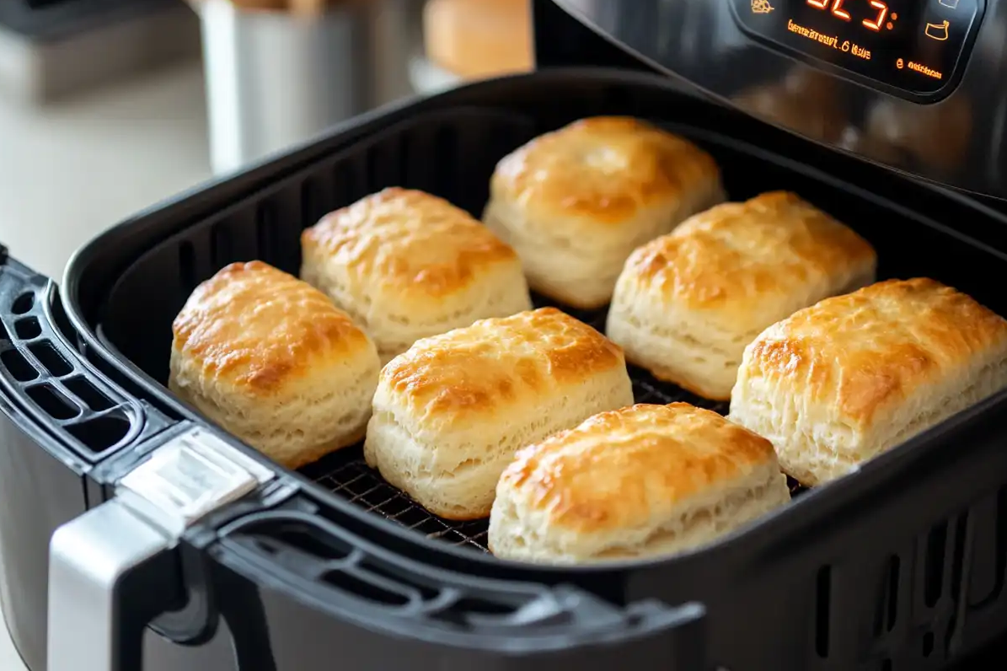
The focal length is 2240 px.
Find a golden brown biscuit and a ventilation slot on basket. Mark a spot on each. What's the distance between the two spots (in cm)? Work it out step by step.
Golden brown biscuit: at (633, 488), depth: about 64.0 cm
Ventilation slot on basket: at (823, 611), depth: about 62.4 cm
Gap in the image plane: about 6.2 cm
Depth gap = 64.0 - 62.4 = 1.6 cm
Straight-line distance = sqrt(gap in the image plane^2 + depth gap^2) = sqrt(6.2^2 + 1.6^2) = 6.4 cm
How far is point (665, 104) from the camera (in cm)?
85.1
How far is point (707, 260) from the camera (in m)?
0.760
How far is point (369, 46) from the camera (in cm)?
103.4
